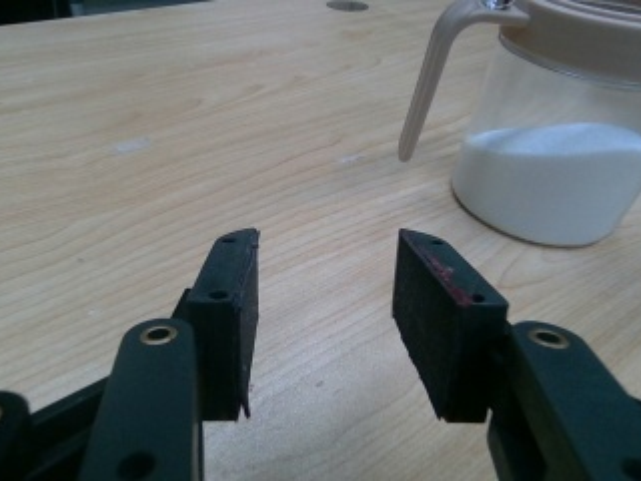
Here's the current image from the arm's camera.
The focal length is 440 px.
Q: In this picture, how far from the camera is point (525,303) in centimeters?
A: 17.6 cm
Q: Find the distance between point (565,367) and point (161,53). I need it in centimeters.
A: 37.5 cm
Q: Which object, point (161,53) or point (565,367), has more distance to the camera?
A: point (161,53)
Q: What is the depth value of point (167,53) in centimeters?
A: 35.1 cm
Q: How far off is point (167,53) from point (1,47) in centimeters?
A: 13.9 cm
Q: Tell me the distance from the camera to point (1,47). I need it in centimeters.
A: 33.7 cm
Q: Looking at this photo, what's the depth of point (621,111) in centimeters?
A: 16.3 cm
Q: How far is point (369,133) from me, looking through this camera in centimeters?
A: 27.2 cm
